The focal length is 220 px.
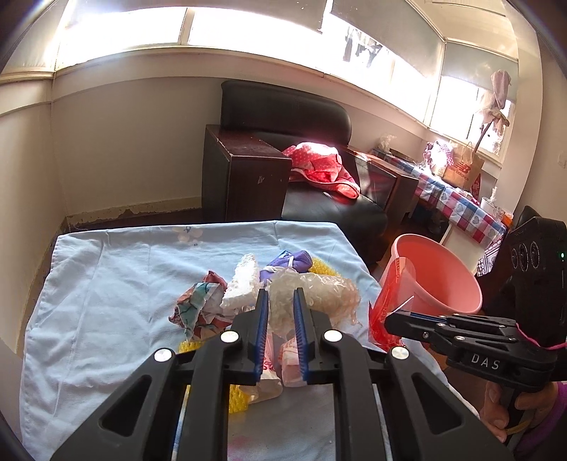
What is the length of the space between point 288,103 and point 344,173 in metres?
0.490

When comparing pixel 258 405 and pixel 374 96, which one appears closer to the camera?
pixel 258 405

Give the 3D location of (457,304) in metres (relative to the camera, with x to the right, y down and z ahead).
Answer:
(0.384, 0.138, 0.347)

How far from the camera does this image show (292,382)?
0.521 ft

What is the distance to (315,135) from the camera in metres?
1.116

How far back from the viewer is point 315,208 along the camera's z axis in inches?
31.41

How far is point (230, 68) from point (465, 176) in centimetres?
183.8

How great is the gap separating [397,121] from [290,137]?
1249 millimetres

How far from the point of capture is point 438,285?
0.414 meters

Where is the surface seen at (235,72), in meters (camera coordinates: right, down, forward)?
(-0.241, -0.870, 0.871)

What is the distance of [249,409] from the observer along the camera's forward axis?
153mm

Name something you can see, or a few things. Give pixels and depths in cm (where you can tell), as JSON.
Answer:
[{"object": "checked cloth", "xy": [457, 205], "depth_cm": 112.7}, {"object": "black armchair", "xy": [319, 149], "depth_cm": 92.9}, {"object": "dark wooden cabinet", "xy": [245, 177], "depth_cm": 56.7}, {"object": "bucket", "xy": [439, 277], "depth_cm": 41.0}, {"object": "purple pack", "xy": [291, 262]}, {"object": "light blue cloth", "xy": [106, 283], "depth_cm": 21.9}]

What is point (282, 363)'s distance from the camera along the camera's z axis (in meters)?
0.163

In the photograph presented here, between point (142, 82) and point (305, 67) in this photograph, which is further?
point (305, 67)

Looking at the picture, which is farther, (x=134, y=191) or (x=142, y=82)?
(x=134, y=191)

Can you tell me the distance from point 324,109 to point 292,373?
129.6cm

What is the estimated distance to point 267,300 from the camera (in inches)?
4.42

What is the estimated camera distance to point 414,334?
0.135m
